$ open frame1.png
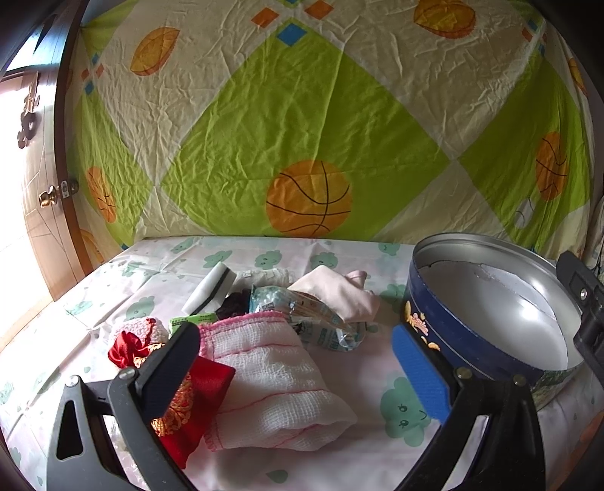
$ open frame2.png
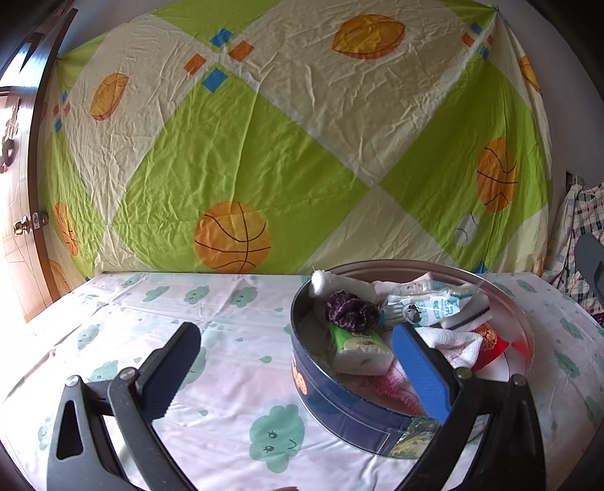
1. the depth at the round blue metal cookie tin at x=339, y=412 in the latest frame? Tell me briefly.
Roughly 12.8 cm from the viewpoint.
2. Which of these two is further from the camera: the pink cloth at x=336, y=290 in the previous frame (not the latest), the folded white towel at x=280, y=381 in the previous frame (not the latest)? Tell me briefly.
Looks like the pink cloth.
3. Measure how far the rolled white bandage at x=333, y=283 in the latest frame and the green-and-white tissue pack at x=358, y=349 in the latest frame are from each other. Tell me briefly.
Around 10.0 cm.
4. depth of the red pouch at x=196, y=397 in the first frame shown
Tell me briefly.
10.7 cm from the camera.
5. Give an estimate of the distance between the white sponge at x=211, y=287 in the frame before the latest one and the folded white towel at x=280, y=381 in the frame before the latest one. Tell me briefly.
The distance is about 12.7 cm.
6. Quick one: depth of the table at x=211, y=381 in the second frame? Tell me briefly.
I'd say 20.3 cm.
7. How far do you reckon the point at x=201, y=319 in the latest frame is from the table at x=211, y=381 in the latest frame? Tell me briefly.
About 12.5 cm.
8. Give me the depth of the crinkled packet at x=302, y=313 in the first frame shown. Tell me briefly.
Its depth is about 20.3 cm.
